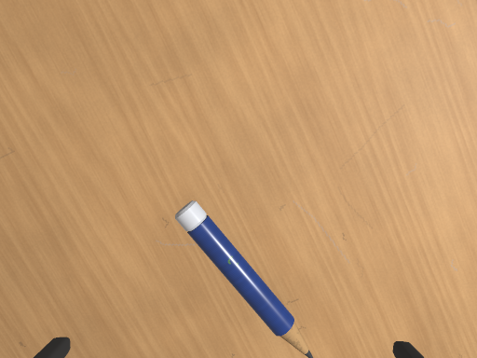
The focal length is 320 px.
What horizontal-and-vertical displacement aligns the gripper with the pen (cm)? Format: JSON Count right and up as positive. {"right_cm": 0.3, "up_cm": 0.5}
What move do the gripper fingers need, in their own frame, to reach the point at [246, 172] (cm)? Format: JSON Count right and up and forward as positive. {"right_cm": 0.5, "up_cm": 4.4, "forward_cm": 4.6}
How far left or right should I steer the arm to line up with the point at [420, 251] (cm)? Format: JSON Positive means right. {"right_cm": 7.9}
